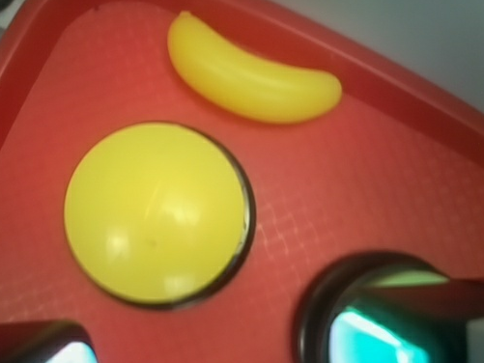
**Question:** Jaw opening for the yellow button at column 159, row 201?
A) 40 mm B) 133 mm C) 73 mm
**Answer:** C

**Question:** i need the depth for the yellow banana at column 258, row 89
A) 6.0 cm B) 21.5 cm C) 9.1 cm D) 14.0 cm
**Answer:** D

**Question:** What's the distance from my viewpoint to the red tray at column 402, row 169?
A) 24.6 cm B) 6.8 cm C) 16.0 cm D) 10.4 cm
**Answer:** C

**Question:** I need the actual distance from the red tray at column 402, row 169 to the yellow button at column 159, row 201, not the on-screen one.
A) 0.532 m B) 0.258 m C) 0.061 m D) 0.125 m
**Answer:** D

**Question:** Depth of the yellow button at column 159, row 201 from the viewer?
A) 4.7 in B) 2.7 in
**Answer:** A

